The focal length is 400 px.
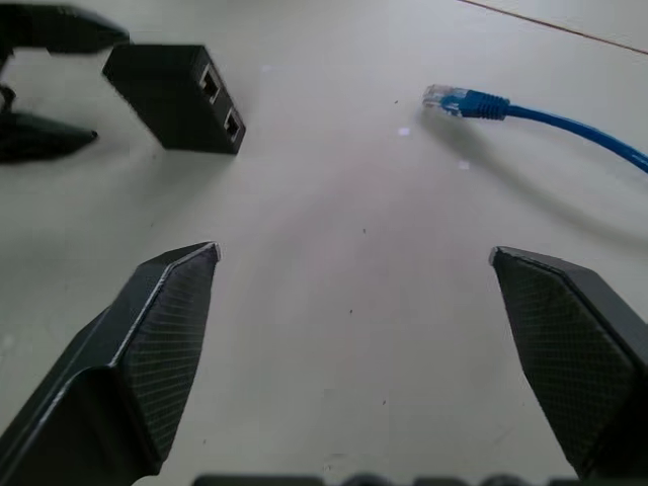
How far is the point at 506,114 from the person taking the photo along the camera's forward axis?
0.636 feet

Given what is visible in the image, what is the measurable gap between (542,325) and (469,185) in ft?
0.39

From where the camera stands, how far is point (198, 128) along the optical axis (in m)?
0.21

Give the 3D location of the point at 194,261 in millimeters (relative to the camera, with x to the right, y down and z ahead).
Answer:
(-27, 4, 86)

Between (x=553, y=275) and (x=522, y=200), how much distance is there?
0.11m

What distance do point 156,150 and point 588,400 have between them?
0.23 meters

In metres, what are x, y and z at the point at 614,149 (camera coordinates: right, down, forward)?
(0.131, -0.041, 0.175)

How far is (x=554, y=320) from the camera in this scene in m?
0.07

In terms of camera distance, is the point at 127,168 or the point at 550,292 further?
the point at 127,168

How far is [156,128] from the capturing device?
0.21m

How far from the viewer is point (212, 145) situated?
21.8 cm

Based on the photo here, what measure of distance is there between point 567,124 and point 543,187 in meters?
0.03

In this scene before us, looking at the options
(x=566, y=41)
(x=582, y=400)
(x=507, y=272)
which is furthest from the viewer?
(x=566, y=41)

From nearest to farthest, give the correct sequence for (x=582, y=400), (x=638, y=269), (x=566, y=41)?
(x=582, y=400), (x=638, y=269), (x=566, y=41)

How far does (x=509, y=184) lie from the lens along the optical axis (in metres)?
0.18

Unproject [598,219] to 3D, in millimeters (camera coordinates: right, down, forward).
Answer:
(118, -10, 167)

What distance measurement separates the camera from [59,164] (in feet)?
0.77

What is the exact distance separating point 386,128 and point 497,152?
0.187 ft

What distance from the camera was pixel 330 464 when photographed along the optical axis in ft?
0.45

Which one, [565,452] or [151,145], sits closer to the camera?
[565,452]

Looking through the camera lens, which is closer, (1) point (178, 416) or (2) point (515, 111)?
(1) point (178, 416)

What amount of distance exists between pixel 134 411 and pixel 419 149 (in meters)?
0.18

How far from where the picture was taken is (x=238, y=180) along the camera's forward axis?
0.700 feet
